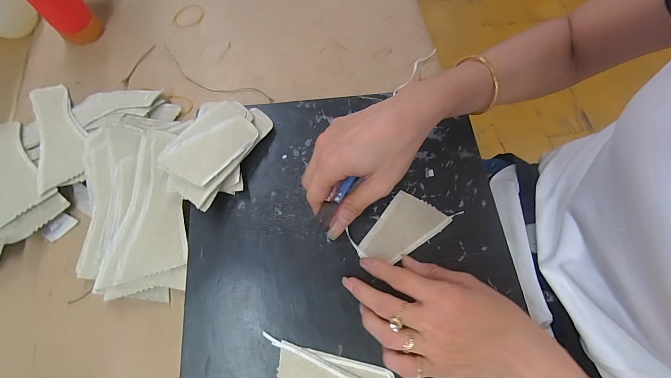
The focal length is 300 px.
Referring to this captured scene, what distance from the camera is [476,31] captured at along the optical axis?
1.419 meters

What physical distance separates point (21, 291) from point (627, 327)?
51.8cm

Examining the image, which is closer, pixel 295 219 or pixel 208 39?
pixel 295 219

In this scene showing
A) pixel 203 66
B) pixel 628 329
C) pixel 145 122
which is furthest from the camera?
pixel 203 66

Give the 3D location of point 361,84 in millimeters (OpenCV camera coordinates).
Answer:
(32, -131, 382)

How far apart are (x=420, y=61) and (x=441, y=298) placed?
30.4 centimetres

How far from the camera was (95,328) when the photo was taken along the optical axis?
28.3 centimetres

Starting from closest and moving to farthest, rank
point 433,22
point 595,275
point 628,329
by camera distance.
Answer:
1. point 628,329
2. point 595,275
3. point 433,22

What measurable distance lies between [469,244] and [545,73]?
180mm

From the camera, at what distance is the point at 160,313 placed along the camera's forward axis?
0.288 m

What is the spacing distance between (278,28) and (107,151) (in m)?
0.265

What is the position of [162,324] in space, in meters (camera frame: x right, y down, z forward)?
(-0.161, 0.127, 0.285)

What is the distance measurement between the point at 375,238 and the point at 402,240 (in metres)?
0.026

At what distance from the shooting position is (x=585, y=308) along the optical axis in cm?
26.7

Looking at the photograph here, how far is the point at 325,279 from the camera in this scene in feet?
0.929

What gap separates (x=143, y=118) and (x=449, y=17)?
1.476 m

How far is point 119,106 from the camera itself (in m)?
0.347

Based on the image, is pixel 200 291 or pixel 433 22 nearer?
pixel 200 291

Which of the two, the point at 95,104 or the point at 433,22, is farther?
the point at 433,22

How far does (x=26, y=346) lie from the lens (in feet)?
0.904

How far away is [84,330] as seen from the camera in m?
0.282

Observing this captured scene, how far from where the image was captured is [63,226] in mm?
313

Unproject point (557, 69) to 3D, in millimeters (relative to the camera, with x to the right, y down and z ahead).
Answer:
(214, -115, 293)
